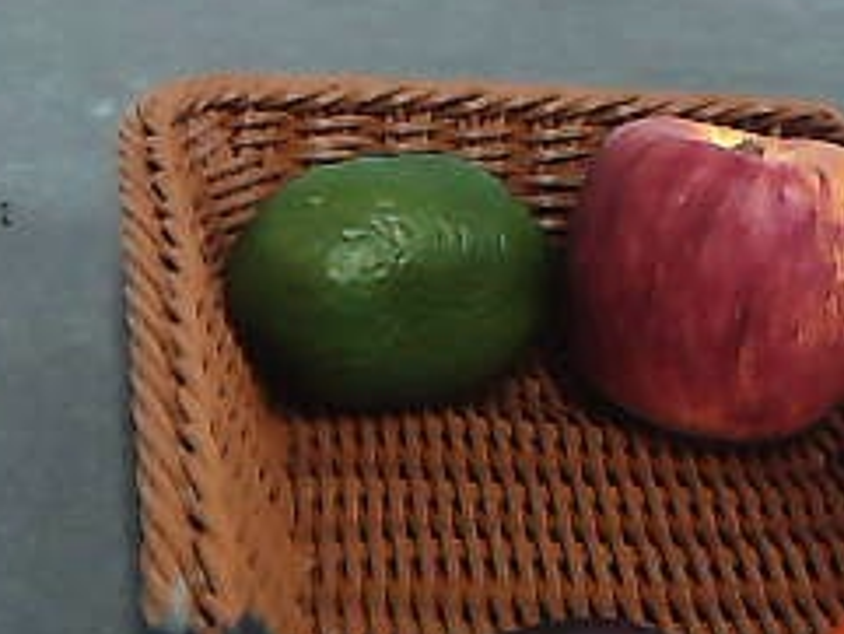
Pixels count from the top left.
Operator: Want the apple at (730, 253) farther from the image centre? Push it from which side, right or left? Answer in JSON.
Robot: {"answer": "left"}
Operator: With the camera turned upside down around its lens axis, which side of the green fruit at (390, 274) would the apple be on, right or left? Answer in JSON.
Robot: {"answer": "left"}
